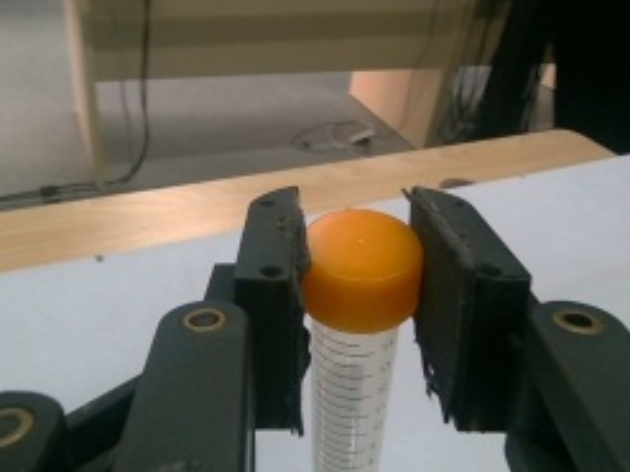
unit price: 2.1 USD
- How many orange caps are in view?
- There is one orange cap.
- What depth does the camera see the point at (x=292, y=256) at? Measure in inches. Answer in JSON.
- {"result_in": 3.2}
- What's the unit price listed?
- The unit price is 2.1 USD.
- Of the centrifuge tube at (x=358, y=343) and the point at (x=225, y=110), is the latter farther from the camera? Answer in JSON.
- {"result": true}
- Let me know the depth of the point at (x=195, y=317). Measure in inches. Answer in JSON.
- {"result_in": 2.9}
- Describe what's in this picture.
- A black two-jaw gripper is positioned around the orange cap of a clear graduated tube, above a white surface with a wooden edge.
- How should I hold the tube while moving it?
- Upright, with a gentle grip.
